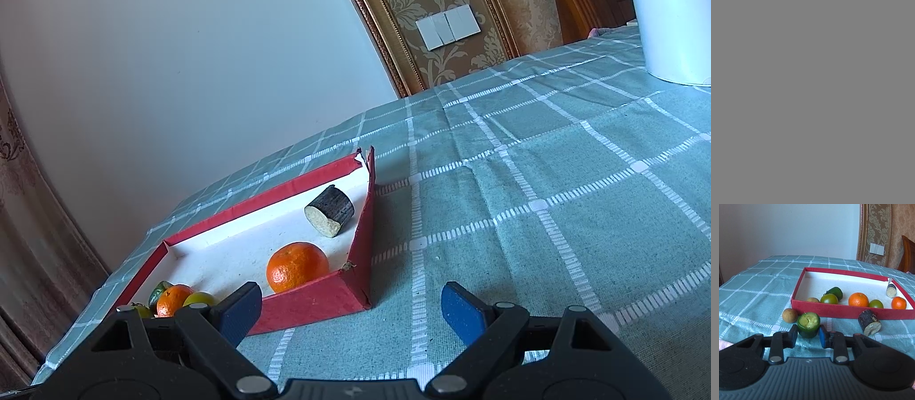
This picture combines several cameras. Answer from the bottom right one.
Given 10 cm, is the table seen at (752, 297) nearer the camera than that? no
What depth would a depth sensor at the camera report for the surface at (758, 256)? Answer in a sentence. It's 77.1 cm away.
From this vantage point, how far off is the surface at (879, 284)? Tell me briefly. Somewhere near 35.9 cm.
distance camera the cut green fruit seen at (808, 327)
Answer in a sentence. The cut green fruit seen at (808, 327) sits about 14.3 cm away.
Along the viewing direction, how far away is the red tray seen at (854, 311)? Tell me briefly. Close to 19.7 cm.
How far back from the lens is the surface at (781, 222)? Tell me briefly. 66.5 cm, roughly.
